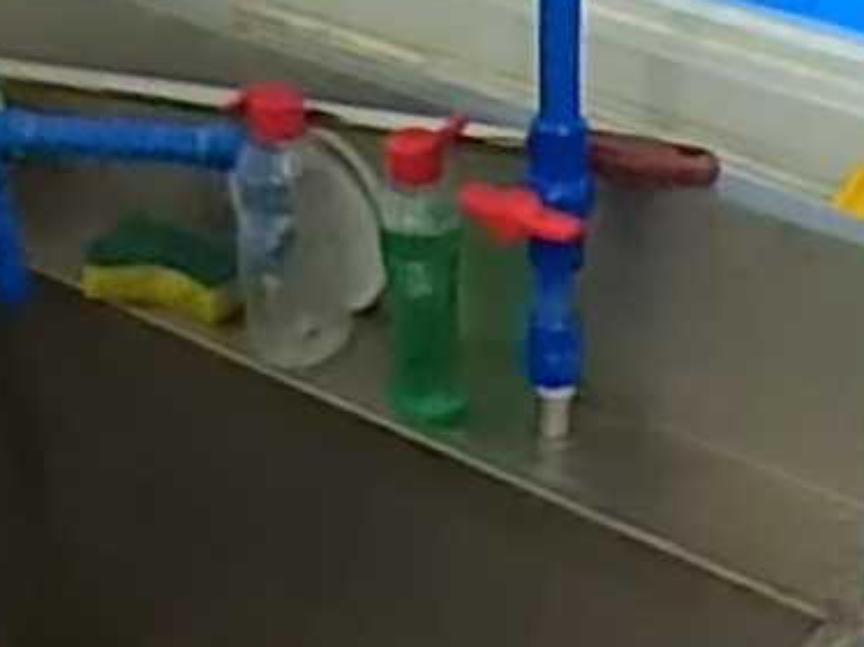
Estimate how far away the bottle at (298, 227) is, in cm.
98.1
